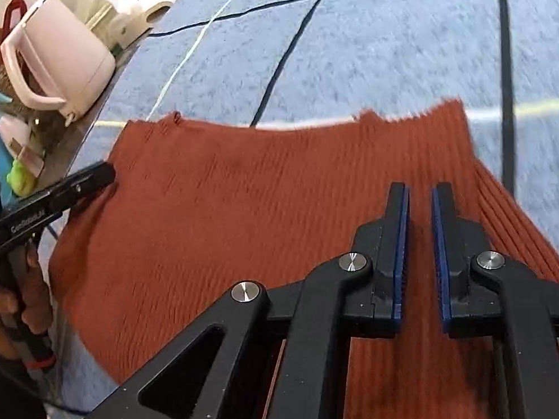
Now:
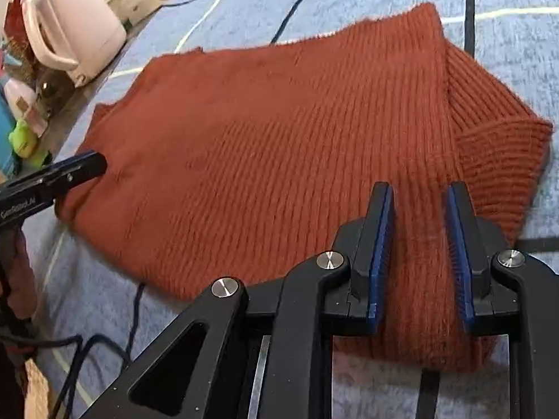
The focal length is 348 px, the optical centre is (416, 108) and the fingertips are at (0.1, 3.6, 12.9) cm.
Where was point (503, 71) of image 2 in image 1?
[553, 220]
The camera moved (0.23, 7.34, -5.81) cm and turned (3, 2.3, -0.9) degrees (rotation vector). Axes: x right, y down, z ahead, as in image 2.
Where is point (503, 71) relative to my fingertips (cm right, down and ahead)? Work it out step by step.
In image 1: (553, 220)
Lens distortion: large, but it has little effect on this depth
With the camera's turn undone = (553, 220) rotated by (-3, -2.3, 0.9) degrees = (538, 241)
Disparity in y = 241 - 71 = 170 px
Pixels from centre = 241 - 108 = 133 px
Depth = (focal length * move down - pixels from centre * move ahead) / disparity = (348 * 7.34 - 133 * (-5.81)) / 170 = (2554.32 - (-772.73)) / 170 = 3327.05 / 170 = 19.6 cm
Right of the camera = (x - centre x) * depth / focal length = (503 - 416) * 19.6 / 348 = 4.9 cm
Down from the camera = (y - centre y) * depth / focal length = (71 - 108) * 19.6 / 348 = -2.1 cm
From the fingertips = (right, down, depth) - fingertips = (4.9, -2.1, 19.6) - (0.1, 3.6, 12.9) = (4.8, -5.7, 6.7) cm
Between the fingers? no
